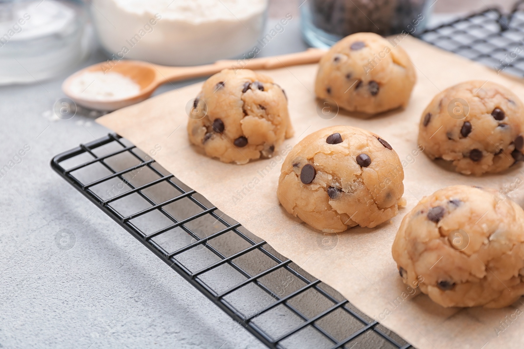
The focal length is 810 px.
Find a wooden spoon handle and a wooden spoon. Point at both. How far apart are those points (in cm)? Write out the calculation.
Wooden spoon handle: pixel (237, 63), depth: about 55.8 cm
Wooden spoon: pixel (175, 74), depth: about 55.5 cm
Difference in the image plane: about 4.3 cm
Depth difference = 55.8 - 55.5 = 0.3 cm
Total distance = sqrt(difference in the image plane^2 + depth difference^2) = sqrt(4.3^2 + 0.3^2) = 4.3 cm
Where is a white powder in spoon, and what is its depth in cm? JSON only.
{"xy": [103, 86], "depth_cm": 55.0}
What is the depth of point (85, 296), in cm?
41.7
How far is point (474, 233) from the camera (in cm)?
38.4
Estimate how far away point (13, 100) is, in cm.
55.8
